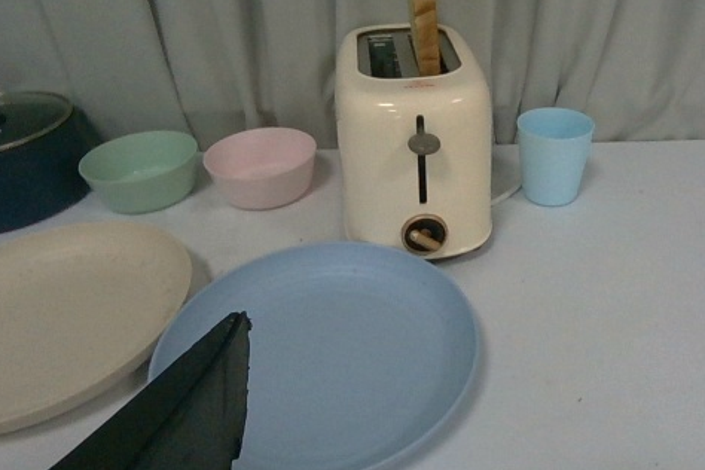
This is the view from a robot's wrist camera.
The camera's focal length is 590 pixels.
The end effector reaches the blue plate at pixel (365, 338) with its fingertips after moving 0.051 meters to the left, 0.261 meters down and 0.257 meters forward.
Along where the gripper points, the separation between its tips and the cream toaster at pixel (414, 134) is 0.341 meters.
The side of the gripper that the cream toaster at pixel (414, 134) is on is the left.
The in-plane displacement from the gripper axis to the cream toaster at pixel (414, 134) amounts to 0.014 meters to the left and 0.128 meters down.
